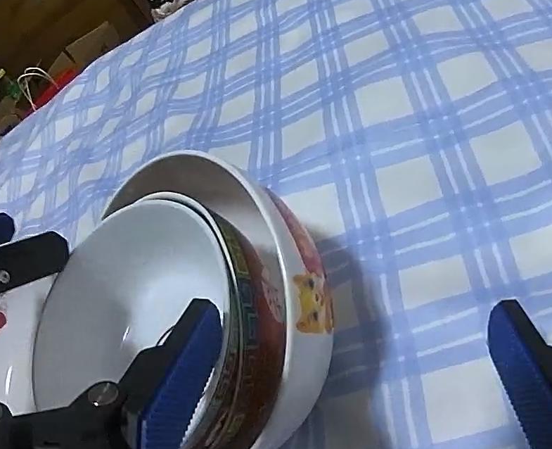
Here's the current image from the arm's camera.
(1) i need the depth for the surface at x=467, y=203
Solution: 0.181 m
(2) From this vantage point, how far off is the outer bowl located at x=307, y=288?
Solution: 0.136 m
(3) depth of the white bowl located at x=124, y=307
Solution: 0.197 m
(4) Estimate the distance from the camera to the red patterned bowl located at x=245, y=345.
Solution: 0.128 m
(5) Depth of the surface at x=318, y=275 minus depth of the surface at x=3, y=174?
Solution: -0.368 m
